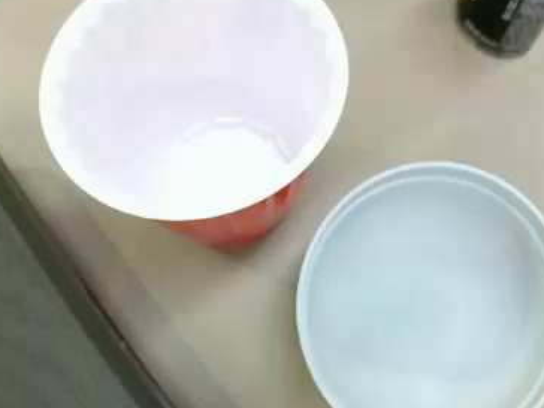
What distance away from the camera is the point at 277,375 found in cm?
22.7

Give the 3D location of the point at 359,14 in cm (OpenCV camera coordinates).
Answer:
(4.7, -10.0, 27.1)

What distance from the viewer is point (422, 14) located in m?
0.27

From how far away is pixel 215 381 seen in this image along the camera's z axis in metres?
0.23

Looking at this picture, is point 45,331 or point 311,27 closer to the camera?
point 311,27

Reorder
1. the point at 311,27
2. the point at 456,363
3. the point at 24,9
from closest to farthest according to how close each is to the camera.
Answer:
the point at 311,27, the point at 456,363, the point at 24,9

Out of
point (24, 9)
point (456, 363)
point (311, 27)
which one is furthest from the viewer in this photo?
point (24, 9)

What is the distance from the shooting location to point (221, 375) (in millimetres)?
227

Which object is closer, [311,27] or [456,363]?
[311,27]

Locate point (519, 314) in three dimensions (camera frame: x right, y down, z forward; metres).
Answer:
(0.114, 0.047, 0.225)

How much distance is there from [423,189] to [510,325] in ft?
0.24

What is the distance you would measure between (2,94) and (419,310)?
0.24 metres

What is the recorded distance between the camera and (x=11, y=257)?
24.4 centimetres

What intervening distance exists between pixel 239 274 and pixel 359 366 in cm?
6.7

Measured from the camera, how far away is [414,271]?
0.23m

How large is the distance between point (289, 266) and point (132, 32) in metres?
0.12

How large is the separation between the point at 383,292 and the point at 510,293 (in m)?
0.06

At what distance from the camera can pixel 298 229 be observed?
24.3 cm

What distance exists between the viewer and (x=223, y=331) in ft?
0.76

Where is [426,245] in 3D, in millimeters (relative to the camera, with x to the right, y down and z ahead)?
(70, 17, 237)

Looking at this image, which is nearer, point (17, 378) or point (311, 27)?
point (311, 27)

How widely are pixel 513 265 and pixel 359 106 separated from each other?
0.339ft

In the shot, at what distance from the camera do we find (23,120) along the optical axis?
0.862 ft
